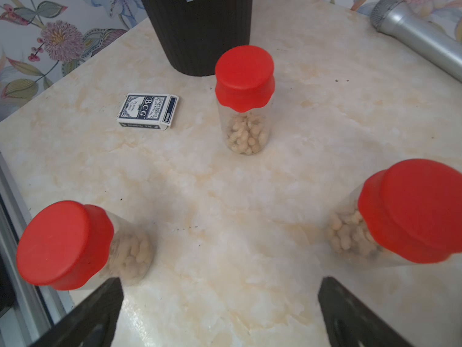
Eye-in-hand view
vertical offset, wrist-cam image, gripper line to the jars near (421, 212)
Answer:
up by 0.4cm
how far ahead of the gripper tips is the jars near (421, 212) along its axis
Answer:
approx. 5.4cm
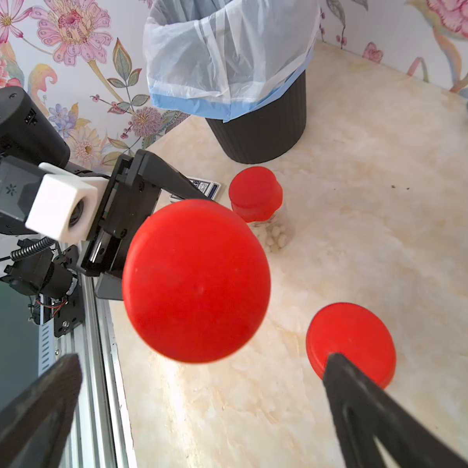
vertical offset, wrist-cam image, gripper line to the black bin near (261, 121)
Answer:
up by 3.5cm
how far ahead of the gripper tips is the black bin near (261, 121) along its axis
Answer:
approx. 40.6cm
